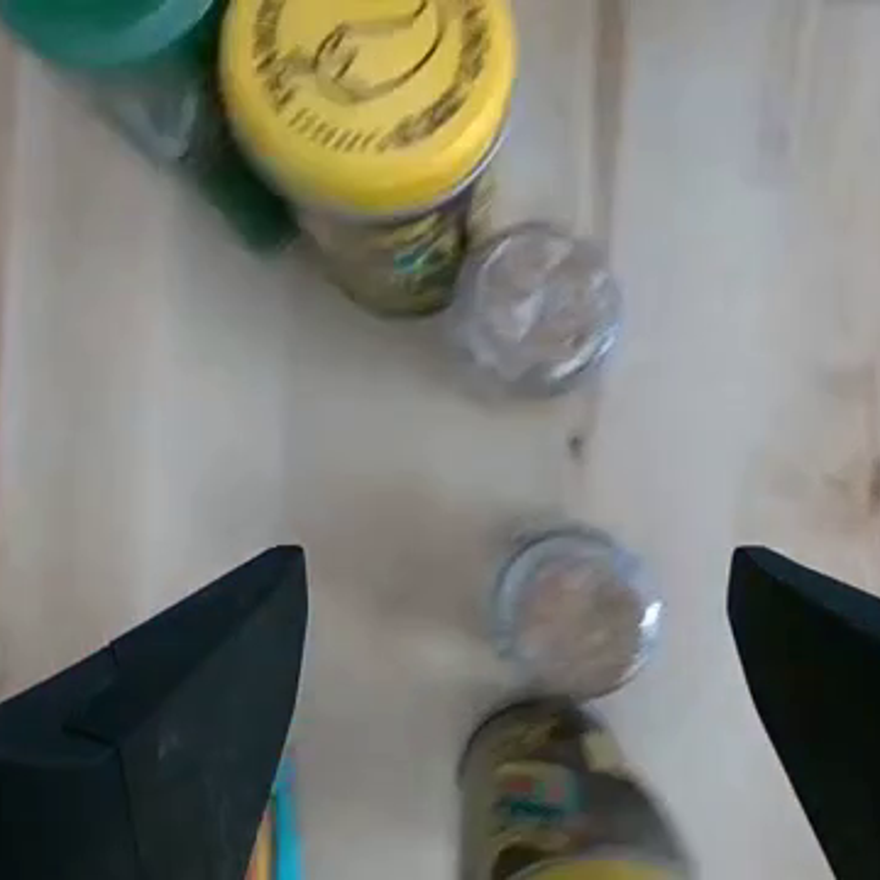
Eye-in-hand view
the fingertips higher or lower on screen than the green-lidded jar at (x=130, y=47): lower
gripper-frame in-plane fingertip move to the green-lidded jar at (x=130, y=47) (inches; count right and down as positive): [-3, -3]
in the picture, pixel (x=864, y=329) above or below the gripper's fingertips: above
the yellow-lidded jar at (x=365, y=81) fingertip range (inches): 3
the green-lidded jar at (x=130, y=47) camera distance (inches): 5
